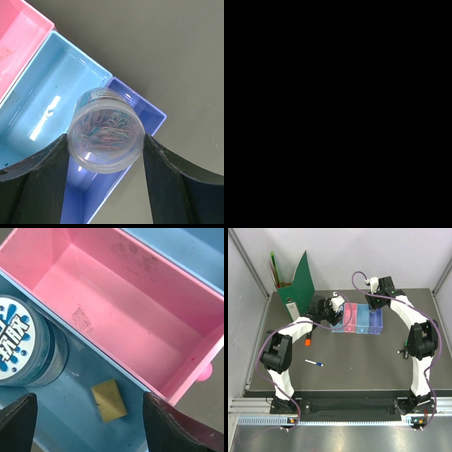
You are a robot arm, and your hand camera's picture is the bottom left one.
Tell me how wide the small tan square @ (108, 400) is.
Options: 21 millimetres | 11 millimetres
21 millimetres
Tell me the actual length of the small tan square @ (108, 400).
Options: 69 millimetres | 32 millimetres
32 millimetres
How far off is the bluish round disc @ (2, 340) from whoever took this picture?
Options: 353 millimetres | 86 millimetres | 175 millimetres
175 millimetres
